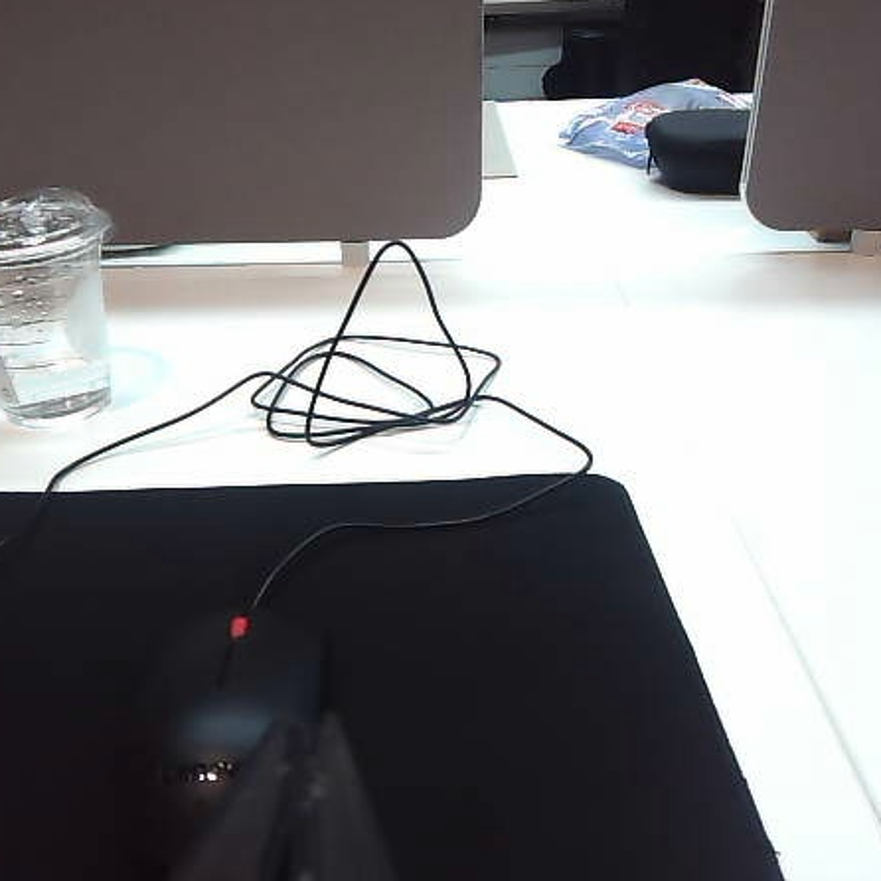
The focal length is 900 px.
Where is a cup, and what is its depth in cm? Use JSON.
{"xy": [20, 257], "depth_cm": 44.6}
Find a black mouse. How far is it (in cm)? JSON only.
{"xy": [232, 674], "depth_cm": 28.4}
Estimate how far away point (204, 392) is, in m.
0.54
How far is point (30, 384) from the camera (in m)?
0.49
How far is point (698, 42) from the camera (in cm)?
250.7
